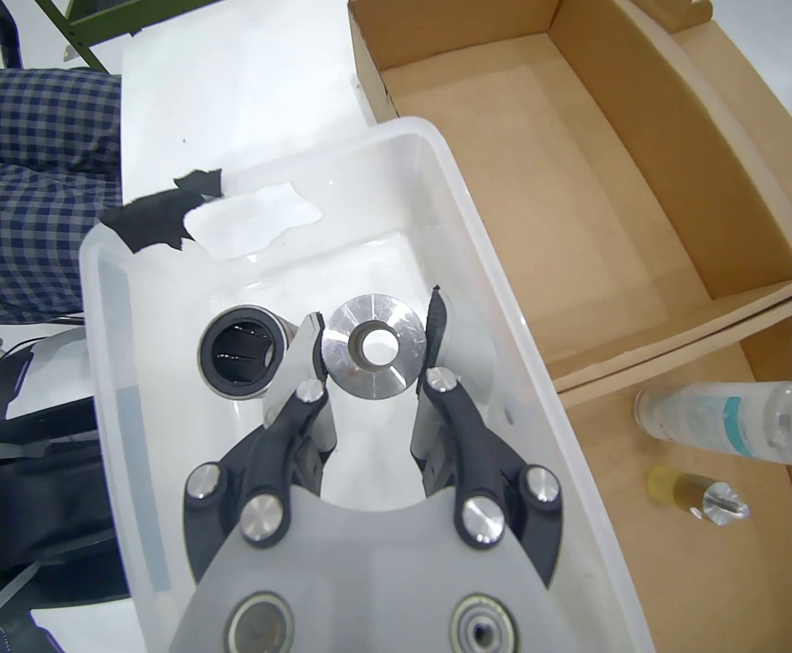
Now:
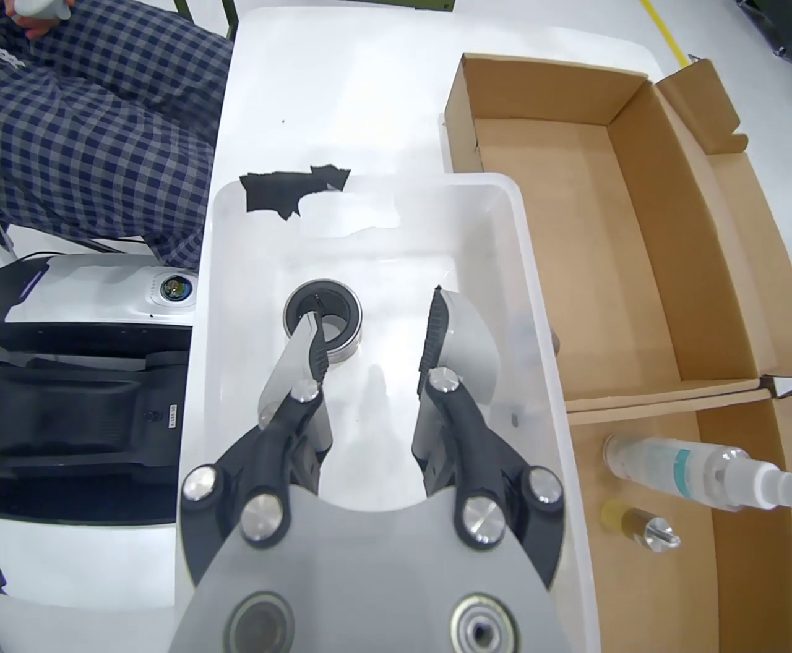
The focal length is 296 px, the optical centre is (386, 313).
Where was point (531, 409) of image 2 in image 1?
[522, 400]
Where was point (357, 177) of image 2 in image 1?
[235, 175]
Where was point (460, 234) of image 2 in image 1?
[399, 204]
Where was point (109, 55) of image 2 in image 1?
[17, 132]
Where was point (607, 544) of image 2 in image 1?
[664, 517]
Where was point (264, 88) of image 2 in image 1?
[159, 111]
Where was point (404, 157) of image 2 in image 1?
[323, 137]
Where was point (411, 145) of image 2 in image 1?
[327, 120]
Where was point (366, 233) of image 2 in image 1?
[287, 236]
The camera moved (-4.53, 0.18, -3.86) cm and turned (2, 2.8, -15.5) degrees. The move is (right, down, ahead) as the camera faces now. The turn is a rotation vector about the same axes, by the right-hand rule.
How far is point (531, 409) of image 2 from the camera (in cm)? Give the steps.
In image 1: (522, 400)
Lens distortion: small
Corrected for the turn = (522, 400) rotated by (-2, -2.8, 15.5) degrees = (477, 441)
Parallax in x = 477 − 531 = -54 px
Pixels from centre = 477 − 386 = 91 px
Depth = (focal length × move right − pixels from centre × move ahead) / parallax = (296 × (-4.53) − 91 × (-3.86)) / (-54) = (-1340.88 − (-351.26)) / (-54) = -989.62 / (-54) = 18.3 cm
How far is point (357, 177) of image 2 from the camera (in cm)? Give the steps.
In image 1: (235, 175)
Lens distortion: small
Corrected for the turn = (235, 175) rotated by (-2, -2.8, 15.5) degrees = (261, 147)
Parallax in x = 261 − 357 = -96 px
Pixels from centre = 261 − 386 = -125 px
Depth = (focal length × move right − pixels from centre × move ahead) / parallax = (296 × (-4.53) − (-125) × (-3.86)) / (-96) = (-1340.88 − 482.5) / (-96) = -1823.38 / (-96) = 19.0 cm
